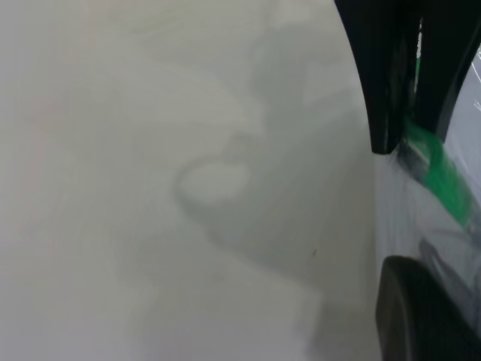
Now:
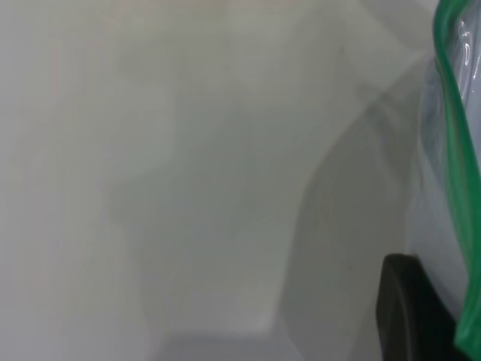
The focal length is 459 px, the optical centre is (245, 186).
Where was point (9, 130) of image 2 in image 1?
out of view
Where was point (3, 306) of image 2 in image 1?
out of view
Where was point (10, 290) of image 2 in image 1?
out of view
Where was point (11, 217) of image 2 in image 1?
out of view
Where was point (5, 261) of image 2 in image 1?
out of view
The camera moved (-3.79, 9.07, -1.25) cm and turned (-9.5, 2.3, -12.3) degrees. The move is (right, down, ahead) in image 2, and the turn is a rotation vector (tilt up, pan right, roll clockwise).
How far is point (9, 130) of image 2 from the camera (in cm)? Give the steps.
Match in image 1: out of view, so can't triangulate
Depth by eye ≈ 28.6 cm
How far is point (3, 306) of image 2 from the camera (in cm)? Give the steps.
Match in image 1: out of view, so can't triangulate
Depth by eye ≈ 25.1 cm
